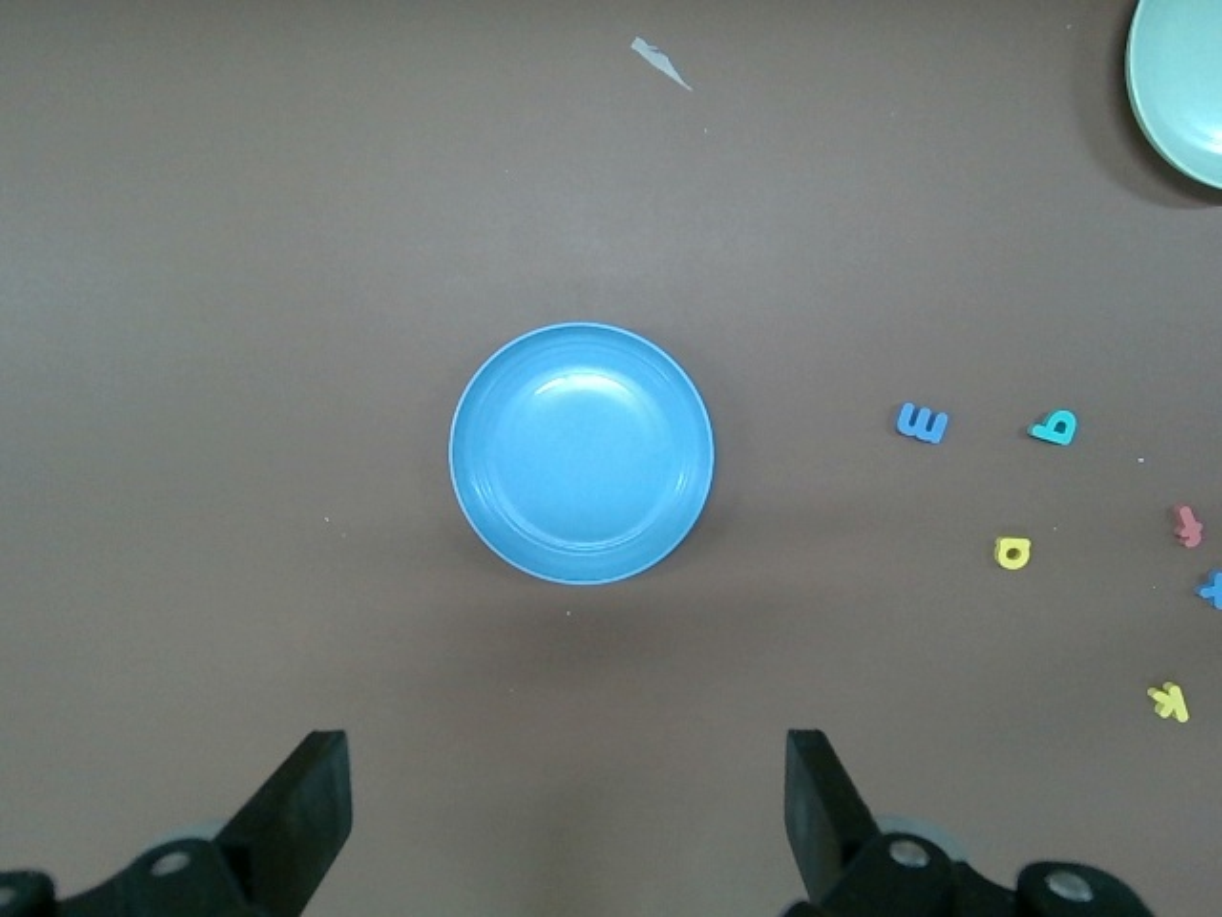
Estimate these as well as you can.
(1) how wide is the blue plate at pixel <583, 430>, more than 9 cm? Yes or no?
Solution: yes
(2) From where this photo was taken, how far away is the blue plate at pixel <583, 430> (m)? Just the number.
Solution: 0.568
